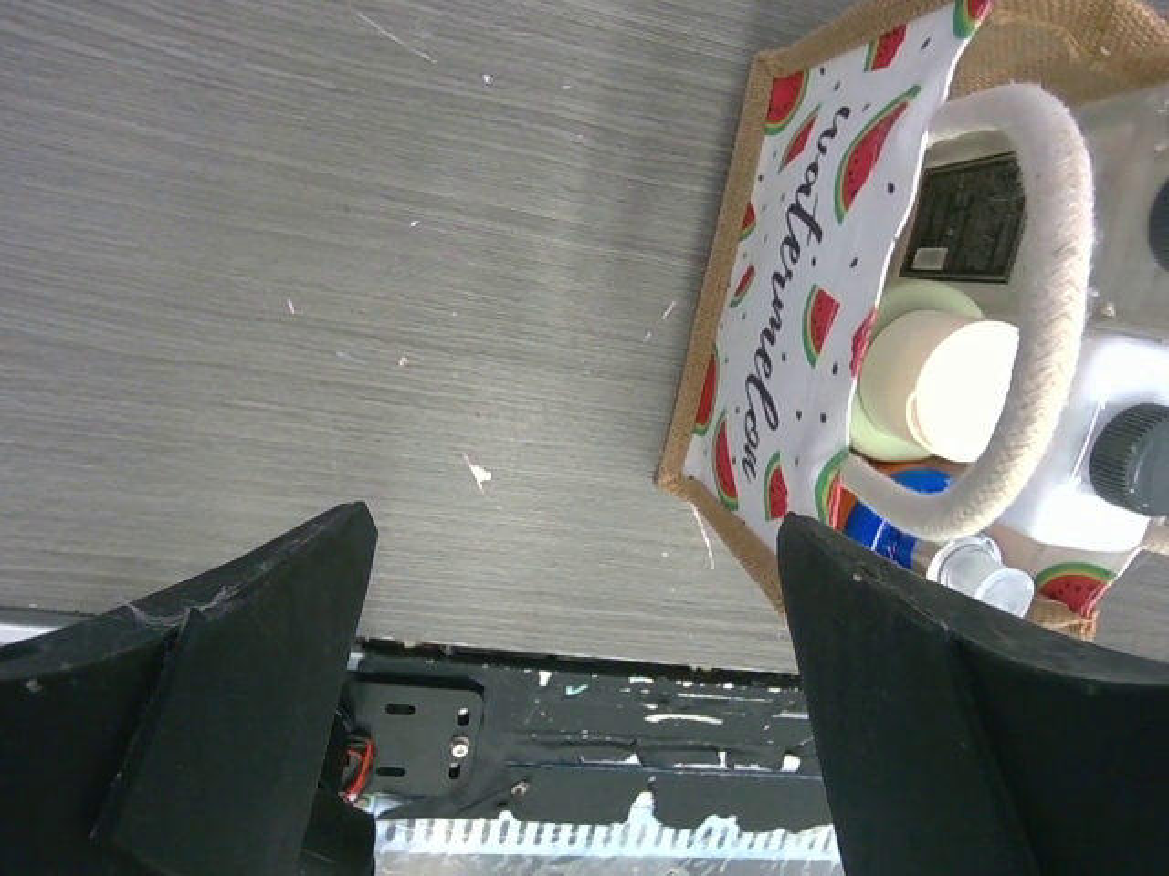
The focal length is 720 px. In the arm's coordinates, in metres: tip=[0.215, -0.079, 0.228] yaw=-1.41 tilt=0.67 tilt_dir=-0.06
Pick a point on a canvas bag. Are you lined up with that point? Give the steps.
Canvas bag: at (1085, 50)
Spot straight below the gripper: (502, 376)
Gap right in the image ≈ 0.187 m
Gap up in the image ≈ 0.127 m
Image right, in the arm's axes = (cos(yaw), sin(yaw)) = (cos(-1.41), sin(-1.41)) = (0.160, -0.987)
Image up, in the arm's axes = (-sin(yaw), cos(yaw)) = (0.987, 0.160)
Move = gap right × image right + gap up × image up = 0.187 × (0.160, -0.987) + 0.127 × (0.987, 0.160) = (0.155, -0.164) m
Goal = tip + move = (0.215, -0.079) + (0.155, -0.164) = (0.370, -0.243) m
Distance to move = √(0.155² + (-0.164)²) = 0.226 m
Lined up (within 0.02 m)? 0.226 ≥ 0.02, so no
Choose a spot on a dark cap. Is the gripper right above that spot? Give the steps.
Dark cap: at (1129, 451)
Spot straight below the gripper: (502, 376)
Gap right in the image ≈ 0.185 m
Gap up in the image ≈ -0.001 m
Image right, in the arm's axes = (cos(yaw), sin(yaw)) = (cos(-1.41), sin(-1.41)) = (0.160, -0.987)
Image up, in the arm's axes = (-sin(yaw), cos(yaw)) = (0.987, 0.160)
Move = gap right × image right + gap up × image up = 0.185 × (0.160, -0.987) + (-0.001) × (0.987, 0.160) = (0.029, -0.183) m
Goal = tip + move = (0.215, -0.079) + (0.029, -0.183) = (0.244, -0.262) m
Distance to move = √(0.029² + (-0.183)²) = 0.185 m
Lined up (within 0.02 m)? 0.185 ≥ 0.02, so no
